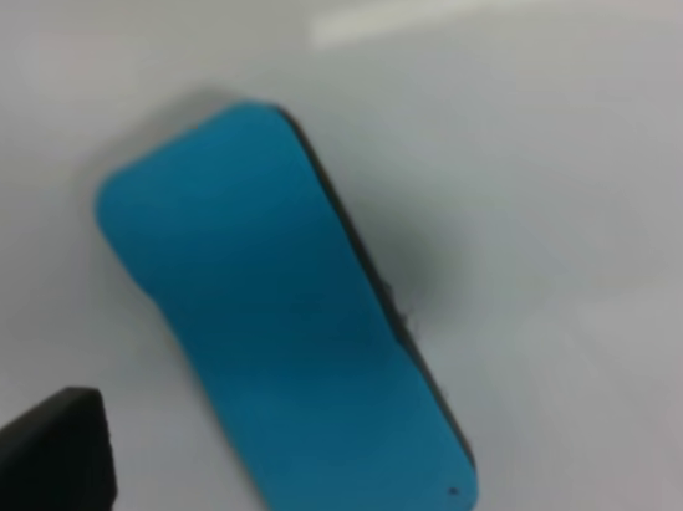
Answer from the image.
I want to know how far the eraser @ (283,343) is from the camera. Give it in millimeters. A rough figure will do. Answer in JSON.
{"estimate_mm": 163}
Please tell me the depth of the spot at pixel (352,215) as seen from the camera. Give it in millimeters. A rough figure will do. Answer in JSON.
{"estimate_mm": 166}
The spot at pixel (414,295): less than 300 mm from camera? Answer in JSON.
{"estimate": true}
Distance from the spot at pixel (672,358) to the eraser @ (283,343)? Give it in millimeters. A rough figure will do. Answer in JSON.
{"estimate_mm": 87}
What is the depth value of the spot at pixel (146,133)? Give it in millimeters. A rough figure will do. Answer in JSON.
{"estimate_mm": 160}
depth of the spot at pixel (577,435)
Give it in millimeters. A rough figure will do. Answer in JSON.
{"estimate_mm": 173}
Please report the distance between the lens and the spot at pixel (173,438). Give it in millimeters. A rough figure will do. Answer in JSON.
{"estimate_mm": 174}
